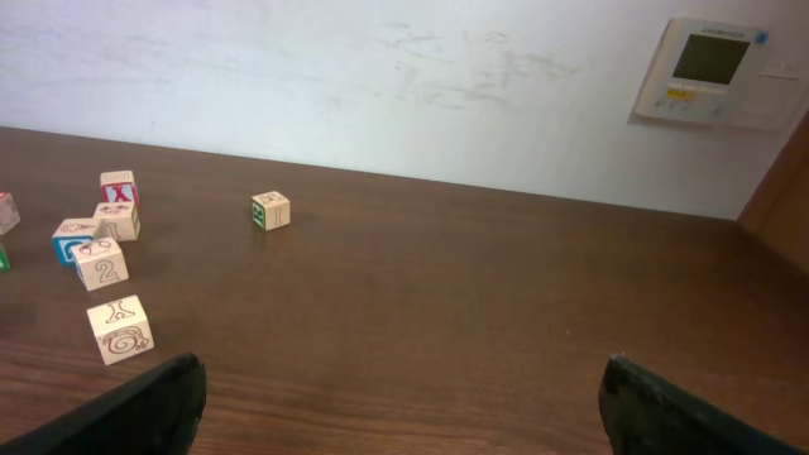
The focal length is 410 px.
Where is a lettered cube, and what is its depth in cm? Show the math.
Pixel: (119, 322)
Opposite edges: (112, 302), (130, 355)
Span in pixels = √((130 - 112)² + (355 - 302)²) = 56 px
Actual span ≈ 3.9 cm
Depth = focal length · actual span / span in pixels = 410 · 3.9 / 56 = 28.6 cm
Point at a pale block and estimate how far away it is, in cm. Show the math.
Pixel: (271, 204)
Opposite edges: (253, 215), (290, 206)
Span in pixels = √((290 - 253)² + (215 - 206)²) = 38 px
Actual span ≈ 4.0 cm
Depth = focal length · actual span / span in pixels = 410 · 4.0 / 38 = 43.2 cm
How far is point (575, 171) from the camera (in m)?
0.626
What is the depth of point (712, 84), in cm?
55.4
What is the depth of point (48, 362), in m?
0.272
